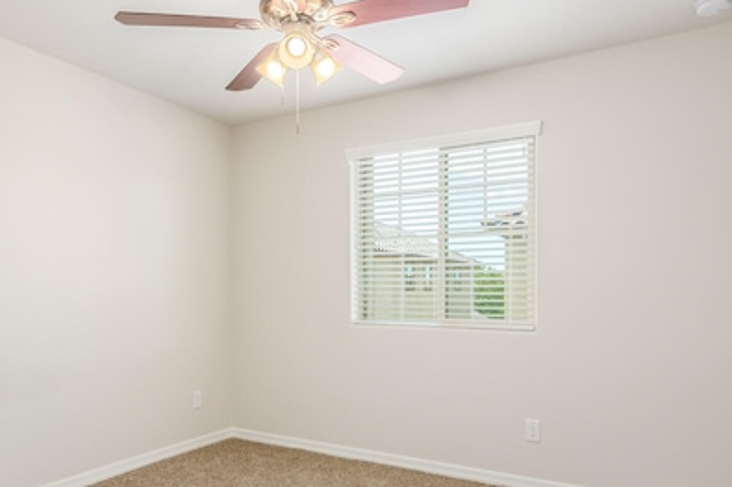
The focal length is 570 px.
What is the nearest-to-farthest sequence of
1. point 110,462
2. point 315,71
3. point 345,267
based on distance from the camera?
1. point 315,71
2. point 110,462
3. point 345,267

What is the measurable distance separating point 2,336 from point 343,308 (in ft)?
6.72

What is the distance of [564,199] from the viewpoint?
3.25 m

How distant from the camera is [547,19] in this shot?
9.37 ft

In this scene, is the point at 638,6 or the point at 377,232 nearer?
the point at 638,6

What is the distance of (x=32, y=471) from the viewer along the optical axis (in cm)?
290

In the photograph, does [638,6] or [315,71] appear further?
[638,6]

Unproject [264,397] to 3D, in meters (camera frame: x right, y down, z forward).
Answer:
(-0.78, 1.18, 4.18)

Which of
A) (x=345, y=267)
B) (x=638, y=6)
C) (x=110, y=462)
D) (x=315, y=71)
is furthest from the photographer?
(x=345, y=267)

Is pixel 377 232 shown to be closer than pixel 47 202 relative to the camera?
No

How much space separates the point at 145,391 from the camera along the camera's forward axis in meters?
3.62

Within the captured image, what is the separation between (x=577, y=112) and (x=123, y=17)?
2337 mm

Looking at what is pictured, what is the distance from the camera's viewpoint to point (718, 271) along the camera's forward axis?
9.28ft

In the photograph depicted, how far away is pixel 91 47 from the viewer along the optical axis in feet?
10.1

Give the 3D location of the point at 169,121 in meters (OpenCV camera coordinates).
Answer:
(-1.37, -0.84, 3.96)

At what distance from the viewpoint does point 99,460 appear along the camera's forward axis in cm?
327

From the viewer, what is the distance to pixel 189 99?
3.88m

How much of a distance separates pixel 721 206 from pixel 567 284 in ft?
2.62

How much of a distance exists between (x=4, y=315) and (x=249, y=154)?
212 cm

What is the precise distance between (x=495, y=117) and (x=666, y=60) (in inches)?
34.9

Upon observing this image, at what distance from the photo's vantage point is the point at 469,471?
3.37 metres

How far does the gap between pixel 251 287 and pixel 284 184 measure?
0.83 metres

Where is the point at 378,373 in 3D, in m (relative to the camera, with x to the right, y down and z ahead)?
(0.08, 0.88, 3.74)
